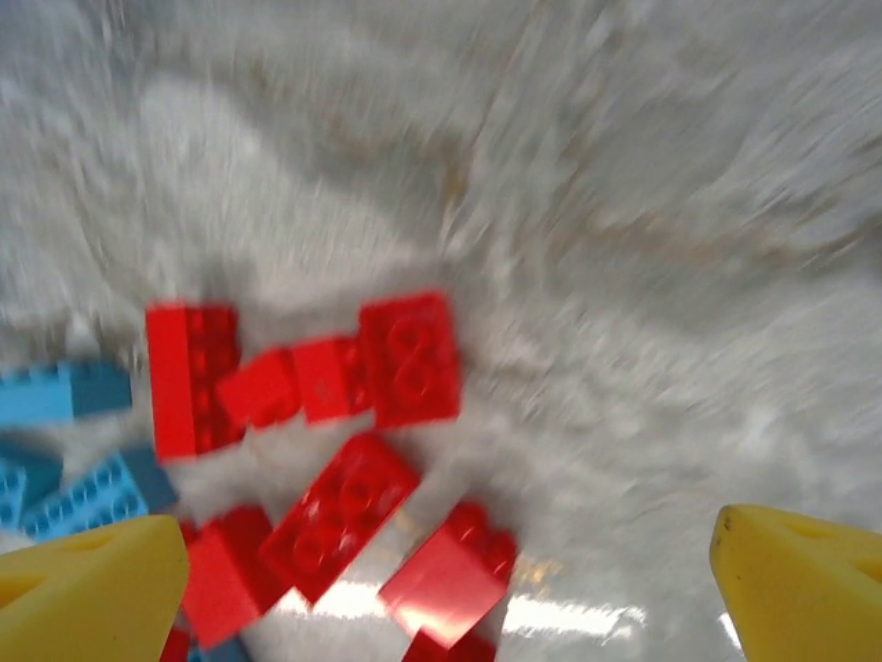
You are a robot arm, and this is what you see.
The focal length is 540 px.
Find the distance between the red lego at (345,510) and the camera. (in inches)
8.2

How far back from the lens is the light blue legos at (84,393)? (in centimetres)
23.3

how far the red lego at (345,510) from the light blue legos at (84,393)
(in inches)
5.0

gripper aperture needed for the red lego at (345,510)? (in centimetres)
3.1

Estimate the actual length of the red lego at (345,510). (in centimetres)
6.9

